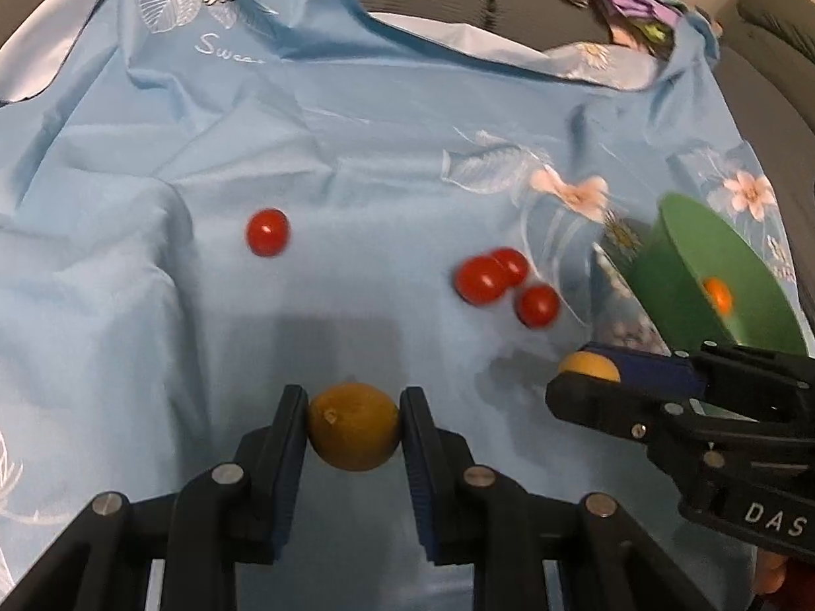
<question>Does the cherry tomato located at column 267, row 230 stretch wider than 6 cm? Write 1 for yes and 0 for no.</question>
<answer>0</answer>
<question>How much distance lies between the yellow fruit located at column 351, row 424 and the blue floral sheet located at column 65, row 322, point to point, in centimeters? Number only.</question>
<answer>16.9</answer>
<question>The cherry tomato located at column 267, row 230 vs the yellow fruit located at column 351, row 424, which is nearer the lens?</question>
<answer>yellow fruit</answer>
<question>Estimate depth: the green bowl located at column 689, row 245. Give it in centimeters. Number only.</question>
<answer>28.9</answer>
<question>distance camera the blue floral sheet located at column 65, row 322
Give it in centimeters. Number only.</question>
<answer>17.3</answer>
